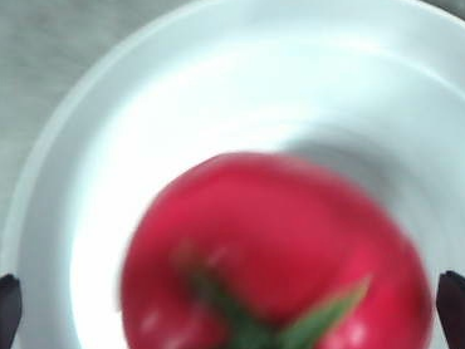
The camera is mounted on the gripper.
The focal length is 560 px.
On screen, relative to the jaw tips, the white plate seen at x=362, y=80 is higher.
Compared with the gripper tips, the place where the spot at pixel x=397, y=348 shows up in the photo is lower.
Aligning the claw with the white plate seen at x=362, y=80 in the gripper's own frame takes 1.7 inches to the right and 1.1 inches up.
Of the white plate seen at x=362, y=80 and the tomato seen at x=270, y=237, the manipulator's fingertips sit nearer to the tomato.
